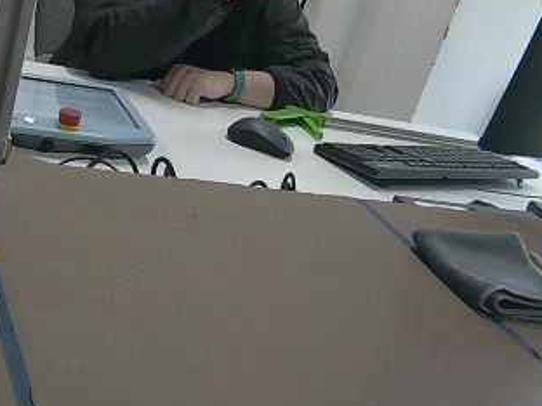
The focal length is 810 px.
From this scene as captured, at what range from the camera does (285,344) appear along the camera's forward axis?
0.527 meters

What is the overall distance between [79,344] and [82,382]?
0.036m

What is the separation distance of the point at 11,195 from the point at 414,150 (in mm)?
935

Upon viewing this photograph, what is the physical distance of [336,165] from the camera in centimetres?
128.4

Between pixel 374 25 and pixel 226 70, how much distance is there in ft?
4.087

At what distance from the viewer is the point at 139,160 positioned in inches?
40.96

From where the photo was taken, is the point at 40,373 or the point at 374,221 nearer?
the point at 40,373

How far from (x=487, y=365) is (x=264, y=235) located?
0.654 ft

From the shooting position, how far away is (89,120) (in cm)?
103.6

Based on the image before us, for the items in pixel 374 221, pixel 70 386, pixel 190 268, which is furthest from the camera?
pixel 374 221

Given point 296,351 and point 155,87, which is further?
point 155,87

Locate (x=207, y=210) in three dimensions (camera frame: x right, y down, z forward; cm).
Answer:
(-5.4, 0.7, 68.9)

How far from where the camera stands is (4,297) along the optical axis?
468 millimetres

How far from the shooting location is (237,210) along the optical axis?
2.332 feet

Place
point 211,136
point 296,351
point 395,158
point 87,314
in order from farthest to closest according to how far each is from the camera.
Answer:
point 395,158 → point 211,136 → point 296,351 → point 87,314

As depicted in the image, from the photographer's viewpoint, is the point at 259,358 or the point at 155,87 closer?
the point at 259,358

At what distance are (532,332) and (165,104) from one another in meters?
0.790

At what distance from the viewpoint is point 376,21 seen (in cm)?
258.6

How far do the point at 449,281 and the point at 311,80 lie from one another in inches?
33.56

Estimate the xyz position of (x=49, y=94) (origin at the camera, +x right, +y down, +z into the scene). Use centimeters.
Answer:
(-30.5, -15.0, 108.7)

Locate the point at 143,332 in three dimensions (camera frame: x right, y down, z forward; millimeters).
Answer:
(-77, 78, 484)

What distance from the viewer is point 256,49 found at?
4.932ft

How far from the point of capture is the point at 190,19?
1263 mm
